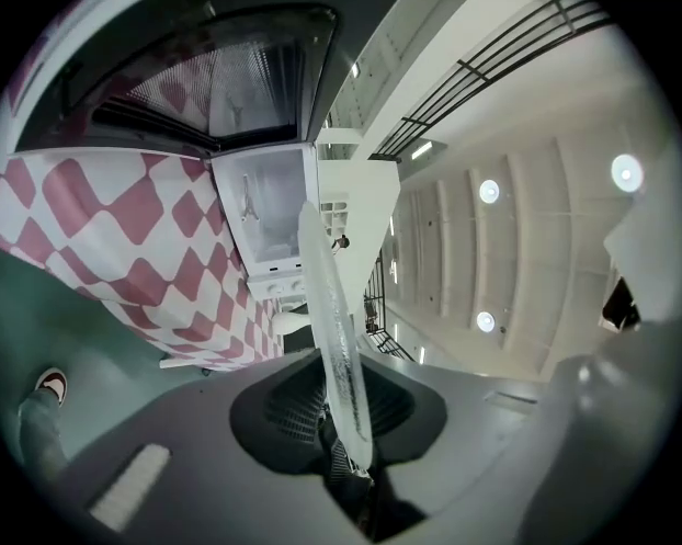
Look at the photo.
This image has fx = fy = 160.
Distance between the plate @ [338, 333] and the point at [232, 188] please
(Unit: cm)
43.7

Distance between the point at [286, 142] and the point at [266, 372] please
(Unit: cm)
39.5

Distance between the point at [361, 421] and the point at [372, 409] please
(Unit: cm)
1.1

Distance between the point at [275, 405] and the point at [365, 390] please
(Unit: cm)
5.0

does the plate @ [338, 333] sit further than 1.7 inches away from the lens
Yep

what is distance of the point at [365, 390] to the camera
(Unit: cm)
8.3

